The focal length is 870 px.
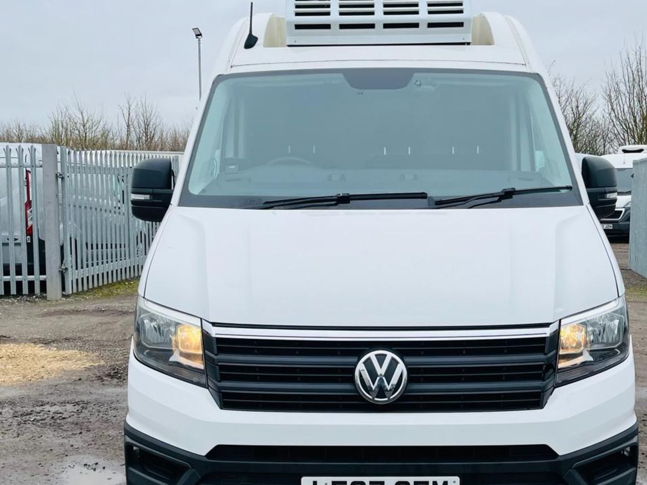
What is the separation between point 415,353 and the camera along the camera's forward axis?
291cm

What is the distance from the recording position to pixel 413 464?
111 inches

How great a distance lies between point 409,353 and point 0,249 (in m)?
10.0

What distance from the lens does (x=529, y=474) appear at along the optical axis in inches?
112

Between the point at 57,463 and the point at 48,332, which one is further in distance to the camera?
the point at 48,332

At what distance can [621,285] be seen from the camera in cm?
328

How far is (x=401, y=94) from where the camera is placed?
4250 millimetres

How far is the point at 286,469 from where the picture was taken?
2847mm

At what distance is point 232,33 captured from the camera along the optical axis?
4757 millimetres

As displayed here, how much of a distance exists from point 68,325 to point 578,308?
755cm

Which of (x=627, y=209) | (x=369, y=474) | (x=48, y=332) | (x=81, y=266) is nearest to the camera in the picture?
(x=369, y=474)

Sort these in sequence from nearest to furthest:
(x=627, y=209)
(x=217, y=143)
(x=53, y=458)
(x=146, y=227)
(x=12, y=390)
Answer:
(x=217, y=143) < (x=53, y=458) < (x=12, y=390) < (x=146, y=227) < (x=627, y=209)

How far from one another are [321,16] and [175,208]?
1.52 m

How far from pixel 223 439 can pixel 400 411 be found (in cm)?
59

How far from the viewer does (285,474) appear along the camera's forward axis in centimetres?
285

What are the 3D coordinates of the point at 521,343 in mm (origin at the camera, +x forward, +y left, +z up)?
(2911, -668, -340)

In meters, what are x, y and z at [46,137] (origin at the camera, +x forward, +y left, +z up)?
(28.75, 8.97, 3.40)

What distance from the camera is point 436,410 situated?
2.88m

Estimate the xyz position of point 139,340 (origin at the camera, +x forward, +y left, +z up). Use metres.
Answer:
(3.24, 0.68, -0.36)

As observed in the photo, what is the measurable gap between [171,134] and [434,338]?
3260 centimetres

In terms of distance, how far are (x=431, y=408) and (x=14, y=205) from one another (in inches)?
392

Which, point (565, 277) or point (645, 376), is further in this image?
point (645, 376)

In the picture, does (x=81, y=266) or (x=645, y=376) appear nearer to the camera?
(x=645, y=376)
